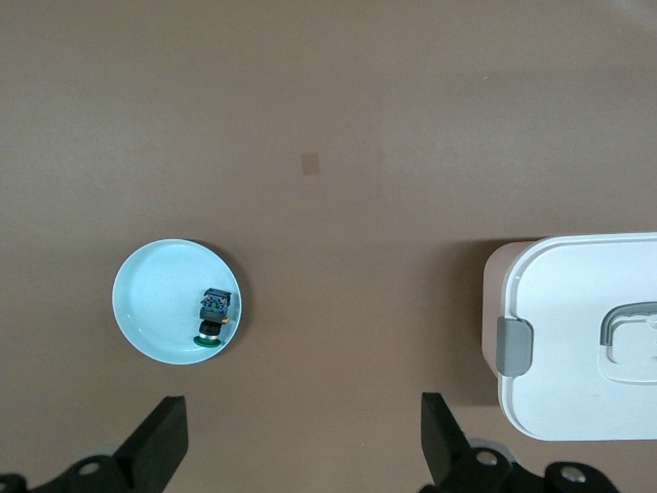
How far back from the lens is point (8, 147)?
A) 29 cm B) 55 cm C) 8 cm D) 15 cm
B) 55 cm
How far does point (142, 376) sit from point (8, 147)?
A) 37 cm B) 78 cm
A) 37 cm
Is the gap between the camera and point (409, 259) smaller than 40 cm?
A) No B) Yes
A) No
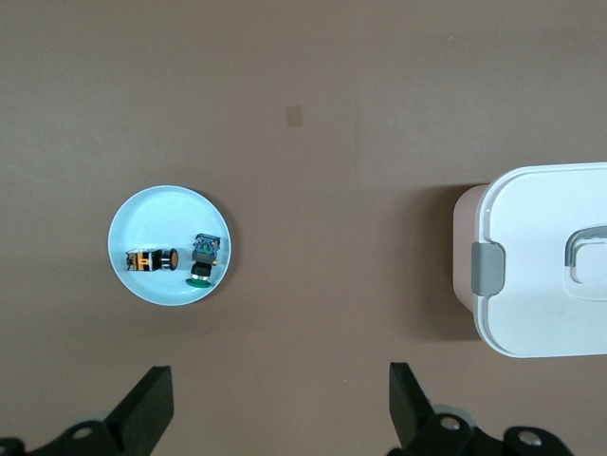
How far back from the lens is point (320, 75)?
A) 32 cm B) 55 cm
B) 55 cm
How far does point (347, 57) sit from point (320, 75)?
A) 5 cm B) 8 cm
A) 5 cm
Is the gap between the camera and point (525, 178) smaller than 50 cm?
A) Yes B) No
A) Yes
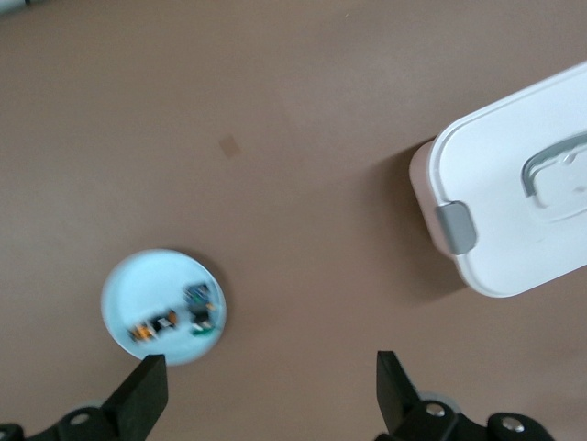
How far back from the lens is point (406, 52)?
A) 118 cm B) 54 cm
B) 54 cm
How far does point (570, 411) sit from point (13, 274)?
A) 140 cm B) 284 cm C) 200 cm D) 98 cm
D) 98 cm
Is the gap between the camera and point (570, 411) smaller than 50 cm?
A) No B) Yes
A) No
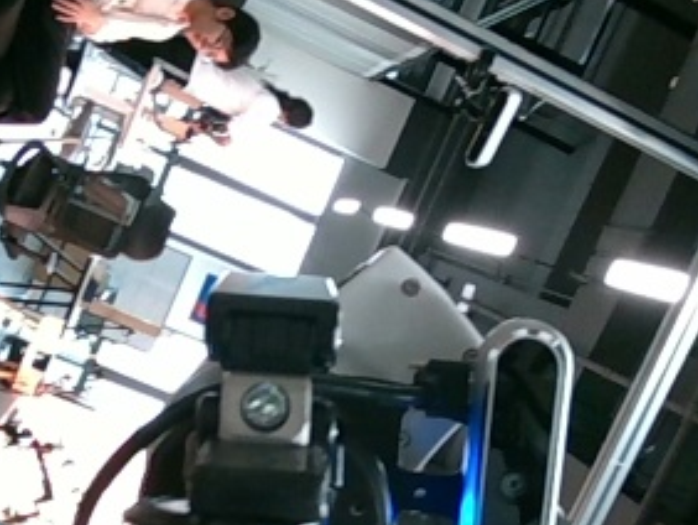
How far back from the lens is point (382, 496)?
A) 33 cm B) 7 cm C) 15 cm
A) 33 cm
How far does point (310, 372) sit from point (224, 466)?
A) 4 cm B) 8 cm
A) 4 cm
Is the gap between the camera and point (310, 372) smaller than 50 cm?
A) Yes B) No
A) Yes
